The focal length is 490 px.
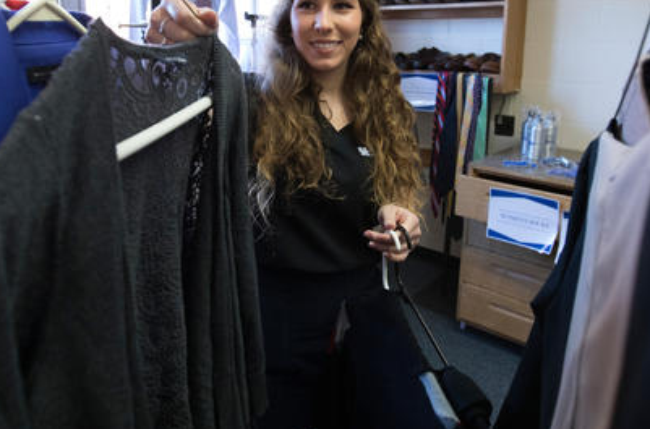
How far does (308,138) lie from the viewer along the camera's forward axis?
1208 millimetres

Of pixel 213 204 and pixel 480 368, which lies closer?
pixel 213 204

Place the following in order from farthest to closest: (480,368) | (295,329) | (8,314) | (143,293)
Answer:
(480,368)
(295,329)
(143,293)
(8,314)

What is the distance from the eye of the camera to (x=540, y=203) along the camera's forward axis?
7.18 ft

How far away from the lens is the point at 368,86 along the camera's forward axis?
135 cm

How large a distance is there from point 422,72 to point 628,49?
1087 millimetres

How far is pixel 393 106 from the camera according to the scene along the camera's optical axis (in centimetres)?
134

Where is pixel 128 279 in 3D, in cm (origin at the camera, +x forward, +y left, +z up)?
(56, 22, -7)

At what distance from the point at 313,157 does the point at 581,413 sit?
0.84 m

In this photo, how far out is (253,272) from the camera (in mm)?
906

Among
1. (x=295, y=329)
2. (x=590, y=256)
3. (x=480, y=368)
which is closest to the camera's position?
(x=590, y=256)

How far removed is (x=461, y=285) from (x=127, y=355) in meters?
2.26

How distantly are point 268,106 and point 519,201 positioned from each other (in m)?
1.47

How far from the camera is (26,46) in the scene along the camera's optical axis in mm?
657

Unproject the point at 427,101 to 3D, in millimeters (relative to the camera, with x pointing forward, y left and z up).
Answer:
(3033, -636, 720)

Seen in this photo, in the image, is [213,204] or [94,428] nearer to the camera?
[94,428]

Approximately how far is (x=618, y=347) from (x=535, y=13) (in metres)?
2.87

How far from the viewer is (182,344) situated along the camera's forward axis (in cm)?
78

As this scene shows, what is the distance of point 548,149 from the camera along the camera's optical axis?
254 cm

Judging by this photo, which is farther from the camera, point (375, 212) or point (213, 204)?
point (375, 212)

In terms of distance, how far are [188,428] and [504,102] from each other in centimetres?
275

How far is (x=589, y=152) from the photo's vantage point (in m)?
0.71

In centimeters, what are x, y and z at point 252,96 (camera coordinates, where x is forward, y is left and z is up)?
(126, 19, 31)
